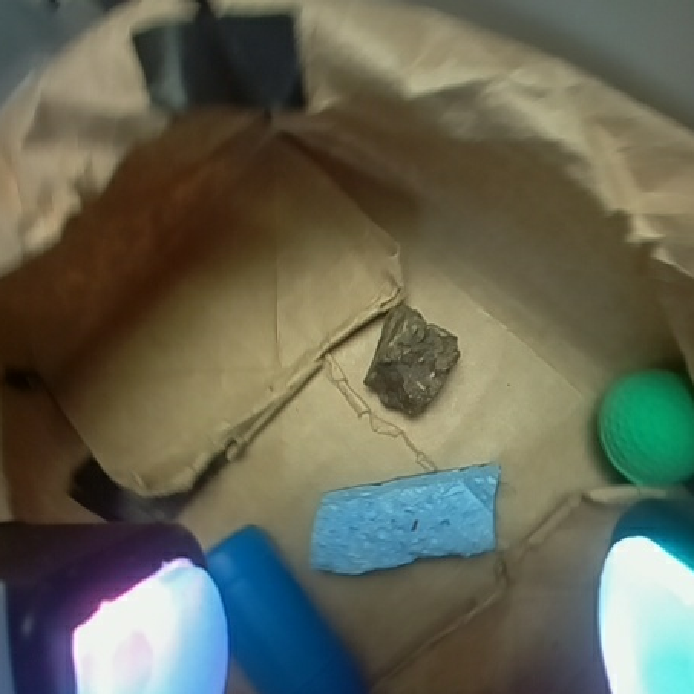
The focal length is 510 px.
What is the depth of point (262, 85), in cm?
11.9
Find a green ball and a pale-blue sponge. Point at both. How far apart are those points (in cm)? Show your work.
Green ball: pixel (654, 428), depth ~ 16.2 cm
Pale-blue sponge: pixel (406, 520), depth ~ 17.6 cm
Difference across the image ~ 8.7 cm
Depth difference = 17.6 - 16.2 = 1.4 cm
Distance = sqrt(difference across the image**2 + depth difference**2) = sqrt(8.7**2 + 1.4**2) = 8.8 cm
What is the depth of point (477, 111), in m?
0.12
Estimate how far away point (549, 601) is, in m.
0.19
